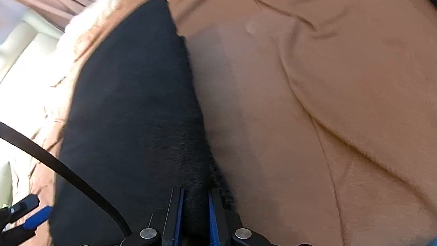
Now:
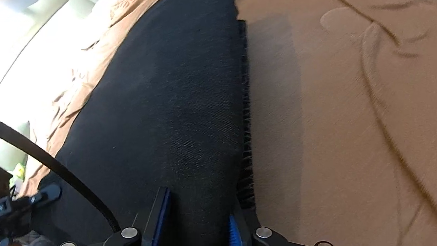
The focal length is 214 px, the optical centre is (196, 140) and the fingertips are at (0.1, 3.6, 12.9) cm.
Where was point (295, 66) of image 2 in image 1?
[225, 69]
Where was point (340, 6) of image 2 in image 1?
[263, 9]
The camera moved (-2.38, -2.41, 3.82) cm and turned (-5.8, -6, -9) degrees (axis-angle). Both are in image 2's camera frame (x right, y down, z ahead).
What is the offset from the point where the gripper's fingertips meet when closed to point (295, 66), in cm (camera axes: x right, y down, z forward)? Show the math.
In image 1: (225, 69)
Lens distortion: too large to triangulate
Depth ~ 17.0 cm
Right of the camera ~ 9.0 cm
Down from the camera ~ -6.8 cm
From the fingertips = (right, down, depth) - fingertips = (9.0, -6.8, 17.0) - (0.1, 3.6, 12.9) = (8.9, -10.4, 4.1) cm
Would the fingertips close on that exact spot? no
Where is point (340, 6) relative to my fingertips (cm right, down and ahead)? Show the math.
In image 1: (263, 9)
Lens distortion: too large to triangulate
Depth ~ 17.3 cm
Right of the camera ~ 17.2 cm
Down from the camera ~ -16.1 cm
From the fingertips = (right, down, depth) - fingertips = (17.2, -16.1, 17.3) - (0.1, 3.6, 12.9) = (17.1, -19.7, 4.4) cm
Would the fingertips close on that exact spot? no
